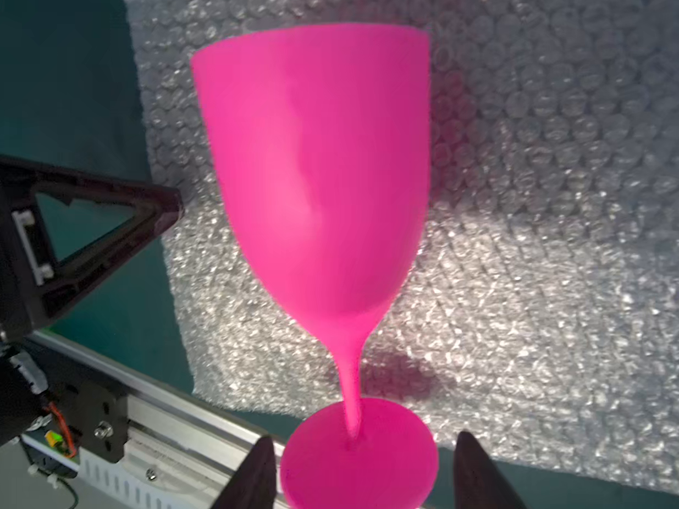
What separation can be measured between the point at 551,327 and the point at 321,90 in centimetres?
13.8

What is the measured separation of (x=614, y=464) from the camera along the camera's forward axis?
0.170 metres

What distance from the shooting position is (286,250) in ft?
0.395

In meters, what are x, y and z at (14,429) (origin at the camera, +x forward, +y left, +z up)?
(0.290, 0.246, -0.123)

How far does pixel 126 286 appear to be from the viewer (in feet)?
0.840

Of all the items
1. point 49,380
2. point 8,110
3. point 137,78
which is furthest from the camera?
point 49,380

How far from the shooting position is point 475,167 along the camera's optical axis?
15.7 centimetres

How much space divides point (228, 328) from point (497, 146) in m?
0.175

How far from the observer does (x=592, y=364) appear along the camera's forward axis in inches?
6.35

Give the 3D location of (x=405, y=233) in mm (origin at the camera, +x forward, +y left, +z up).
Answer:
(123, -23, 7)

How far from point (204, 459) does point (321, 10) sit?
284 mm

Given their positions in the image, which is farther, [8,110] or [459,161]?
[8,110]

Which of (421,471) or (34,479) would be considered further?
(34,479)

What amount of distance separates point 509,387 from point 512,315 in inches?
1.41

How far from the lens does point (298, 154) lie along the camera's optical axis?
0.109 meters

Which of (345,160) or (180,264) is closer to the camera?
(345,160)

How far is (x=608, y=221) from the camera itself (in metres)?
0.146

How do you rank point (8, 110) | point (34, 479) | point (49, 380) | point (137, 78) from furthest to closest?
point (34, 479) → point (49, 380) → point (8, 110) → point (137, 78)

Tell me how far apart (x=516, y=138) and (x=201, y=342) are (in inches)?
8.22

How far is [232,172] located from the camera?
0.399ft

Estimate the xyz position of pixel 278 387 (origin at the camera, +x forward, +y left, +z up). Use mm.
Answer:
(228, 37, -76)

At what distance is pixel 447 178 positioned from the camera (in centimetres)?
16.2
